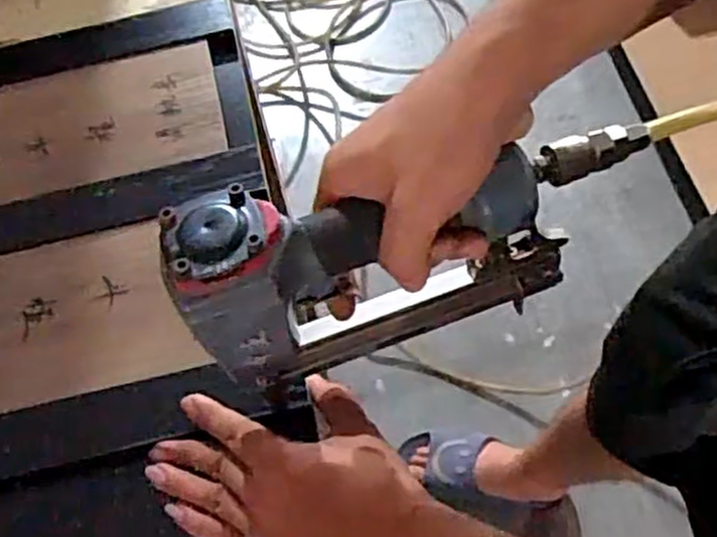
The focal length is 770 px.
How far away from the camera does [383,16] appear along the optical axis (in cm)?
180.5

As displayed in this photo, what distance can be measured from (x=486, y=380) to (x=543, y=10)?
105.6cm

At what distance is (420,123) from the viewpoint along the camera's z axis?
1.227 ft

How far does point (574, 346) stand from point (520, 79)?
1.055 metres

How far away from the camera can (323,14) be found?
5.987ft

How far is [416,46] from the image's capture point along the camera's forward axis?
5.676 feet

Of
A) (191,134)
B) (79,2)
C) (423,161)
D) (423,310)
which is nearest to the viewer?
(423,161)

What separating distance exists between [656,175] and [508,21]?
1.295 meters

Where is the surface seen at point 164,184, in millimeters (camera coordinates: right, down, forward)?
(-154, -67, 609)

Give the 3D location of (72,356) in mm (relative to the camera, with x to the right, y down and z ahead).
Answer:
(-205, 63, 544)

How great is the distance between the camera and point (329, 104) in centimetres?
170.1

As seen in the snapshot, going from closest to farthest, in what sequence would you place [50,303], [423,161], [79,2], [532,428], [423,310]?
[423,161], [423,310], [50,303], [79,2], [532,428]

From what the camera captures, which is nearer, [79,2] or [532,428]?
[79,2]

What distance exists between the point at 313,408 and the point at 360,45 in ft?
4.521

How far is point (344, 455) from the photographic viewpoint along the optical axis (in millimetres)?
457

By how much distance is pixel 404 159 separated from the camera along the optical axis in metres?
0.373

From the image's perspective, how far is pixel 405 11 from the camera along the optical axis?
1.811 metres

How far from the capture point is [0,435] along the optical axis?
515 millimetres

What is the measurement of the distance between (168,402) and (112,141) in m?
0.242

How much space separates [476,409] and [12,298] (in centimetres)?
102.2

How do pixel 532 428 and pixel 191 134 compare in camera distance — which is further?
pixel 532 428

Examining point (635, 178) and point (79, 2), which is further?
point (635, 178)

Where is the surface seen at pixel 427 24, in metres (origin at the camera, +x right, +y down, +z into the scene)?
(0.158, -0.560, 1.781)
